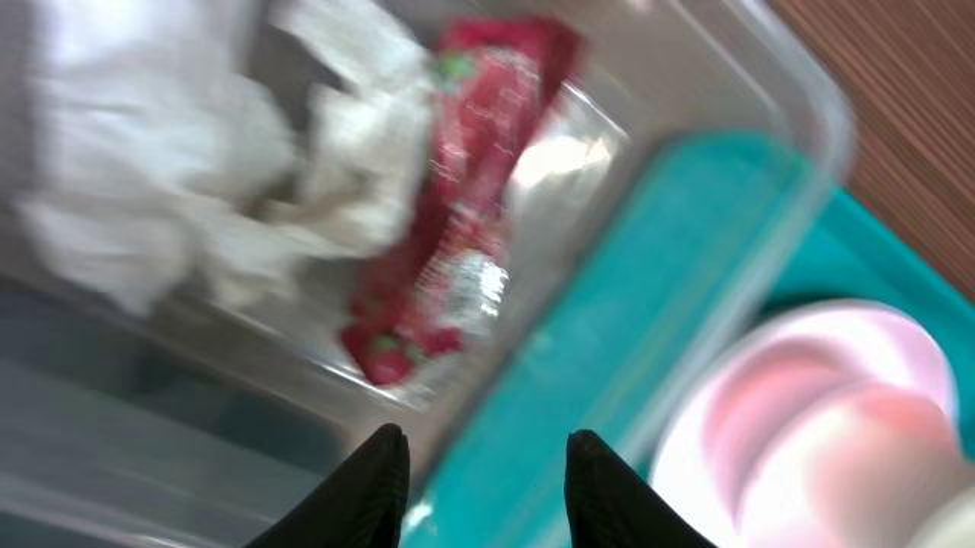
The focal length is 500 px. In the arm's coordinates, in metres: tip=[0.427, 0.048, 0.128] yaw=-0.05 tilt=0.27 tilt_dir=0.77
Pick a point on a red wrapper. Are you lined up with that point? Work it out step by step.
Red wrapper: pixel (431, 279)
Going straight down, the gripper lands at: (432, 275)
Error right in the image ≈ -0.003 m
Error up in the image ≈ 0.010 m
Image right, in the arm's axes = (cos(yaw), sin(yaw)) = (cos(-0.05), sin(-0.05)) = (0.999, -0.050)
Image up, in the arm's axes = (-sin(yaw), cos(yaw)) = (0.050, 0.999)
Move = error right × image right + error up × image up = -0.003 × (0.999, -0.050) + 0.010 × (0.050, 0.999) = (-0.002, 0.010) m
Goal = tip + move = (0.427, 0.048) + (-0.002, 0.010) = (0.425, 0.058) m
Length of the move = √((-0.002)² + 0.010²) = 0.010 m
Lined up (within 0.02 m)? 0.010 < 0.02, so yes
